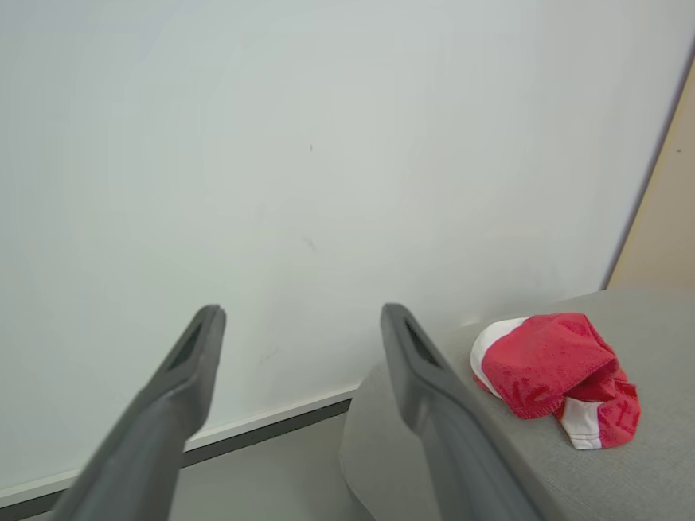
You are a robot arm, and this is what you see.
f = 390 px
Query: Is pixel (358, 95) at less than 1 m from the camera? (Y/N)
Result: Y.
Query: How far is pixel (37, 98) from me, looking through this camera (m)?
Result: About 0.404 m.
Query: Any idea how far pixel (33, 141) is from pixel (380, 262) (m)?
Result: About 0.630 m.
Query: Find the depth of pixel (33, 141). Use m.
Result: About 0.412 m.
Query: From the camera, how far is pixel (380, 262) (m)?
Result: About 0.842 m.
